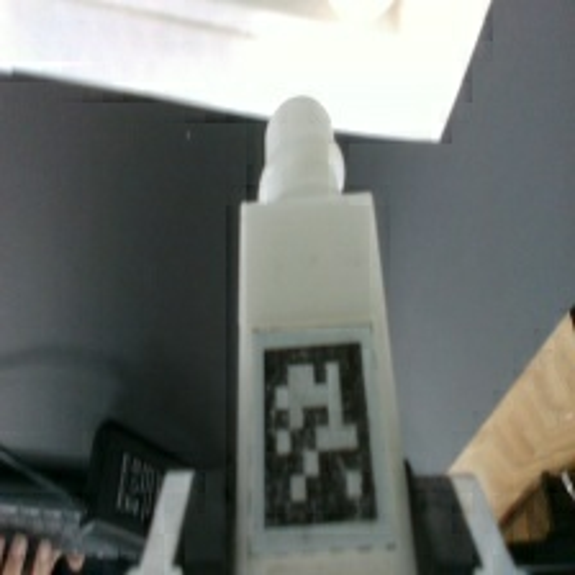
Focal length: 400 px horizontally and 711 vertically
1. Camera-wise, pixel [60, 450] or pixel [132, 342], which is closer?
Pixel [132, 342]
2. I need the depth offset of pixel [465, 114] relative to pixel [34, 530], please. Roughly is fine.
Approximately -0.22 metres
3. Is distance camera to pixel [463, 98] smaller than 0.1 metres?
Nope
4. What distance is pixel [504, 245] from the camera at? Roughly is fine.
Approximately 0.26 metres
